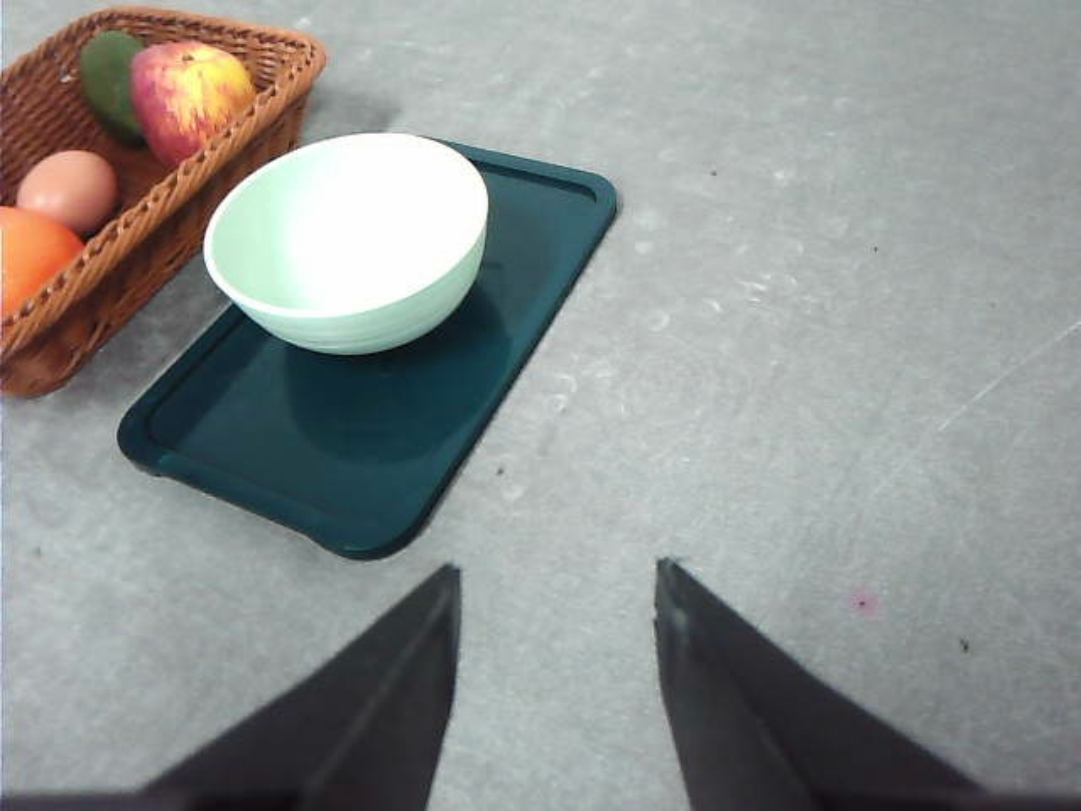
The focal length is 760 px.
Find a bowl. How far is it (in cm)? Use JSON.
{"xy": [347, 245], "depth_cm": 41.6}
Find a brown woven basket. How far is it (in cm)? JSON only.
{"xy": [166, 203], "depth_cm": 39.0}
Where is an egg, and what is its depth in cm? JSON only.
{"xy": [70, 186], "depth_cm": 42.9}
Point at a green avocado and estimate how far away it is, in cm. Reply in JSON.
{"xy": [107, 54], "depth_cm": 47.2}
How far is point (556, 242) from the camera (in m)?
0.432
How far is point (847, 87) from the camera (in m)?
0.511
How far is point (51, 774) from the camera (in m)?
0.279
